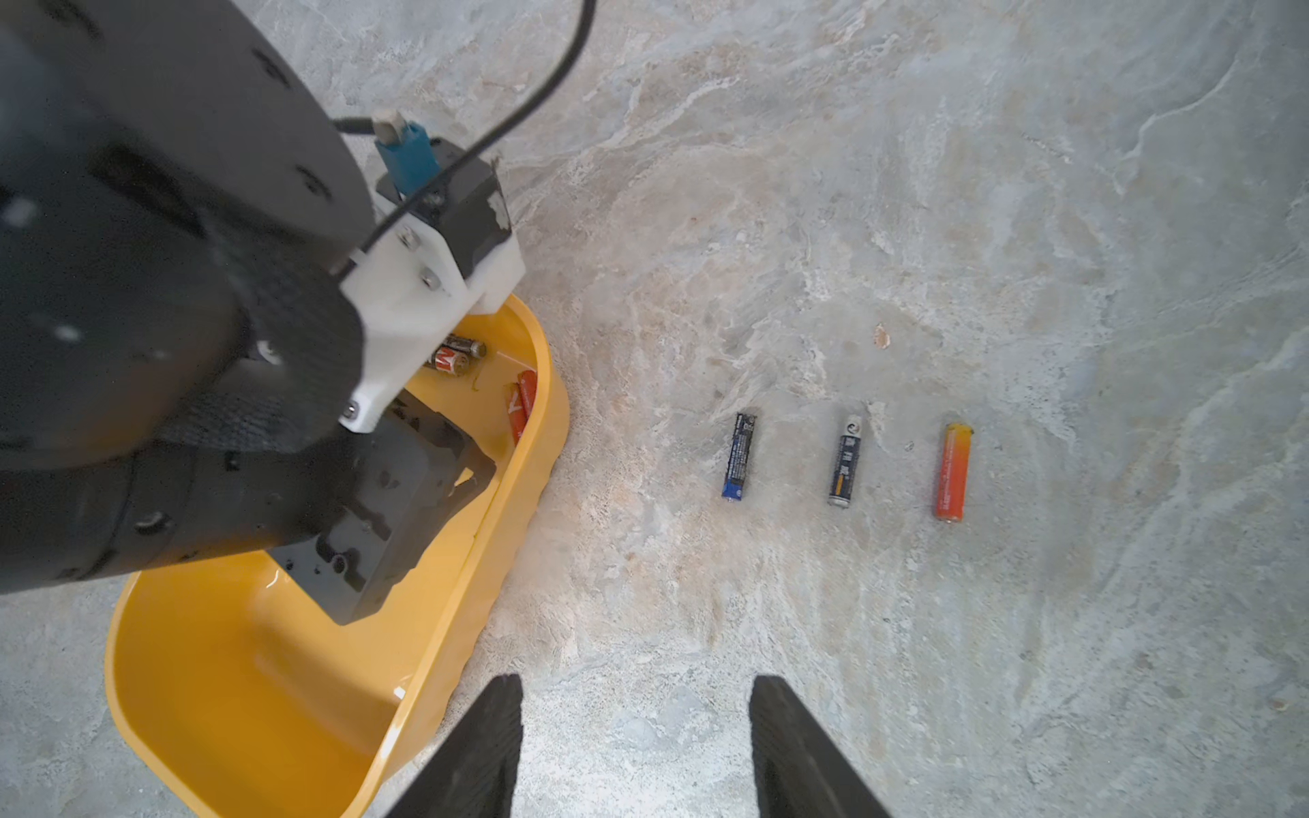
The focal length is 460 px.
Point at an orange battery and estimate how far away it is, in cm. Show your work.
Position in the image: (952, 484)
Endpoints: (948, 521), (959, 423)
Span in the image = √((959 - 948)² + (521 - 423)²) = 99 px
Physical span ≈ 4.3 cm
Depth = focal length · physical span / span in the image = 460 · 4.3 / 99 = 20.0 cm
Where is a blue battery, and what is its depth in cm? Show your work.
Position in the image: (733, 484)
Endpoints: (731, 499), (746, 414)
Span in the image = √((746 - 731)² + (499 - 414)²) = 86 px
Physical span ≈ 4.2 cm
Depth = focal length · physical span / span in the image = 460 · 4.2 / 86 = 22.5 cm
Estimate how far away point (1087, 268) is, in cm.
22.7
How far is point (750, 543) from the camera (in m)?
0.23
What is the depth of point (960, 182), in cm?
24.9
